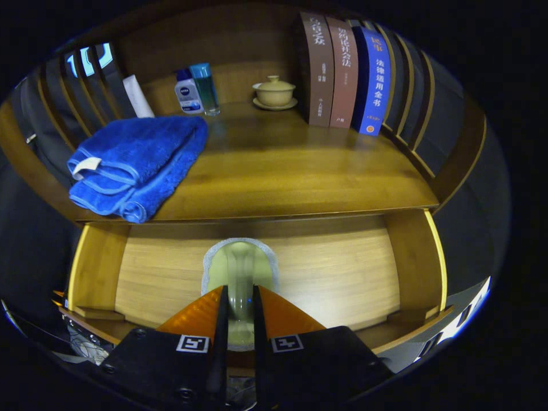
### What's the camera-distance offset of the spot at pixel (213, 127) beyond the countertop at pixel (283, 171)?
roughly 0.071 meters

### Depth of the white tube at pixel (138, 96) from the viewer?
roughly 0.237 meters

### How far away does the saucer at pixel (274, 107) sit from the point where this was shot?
roughly 0.312 meters

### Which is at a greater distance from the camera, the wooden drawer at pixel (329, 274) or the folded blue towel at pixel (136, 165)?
the wooden drawer

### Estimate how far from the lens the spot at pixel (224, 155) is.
roughly 0.239 meters

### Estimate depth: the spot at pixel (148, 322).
roughly 0.195 meters

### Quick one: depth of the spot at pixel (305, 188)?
roughly 0.204 meters

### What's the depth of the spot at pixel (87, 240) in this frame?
roughly 0.168 meters

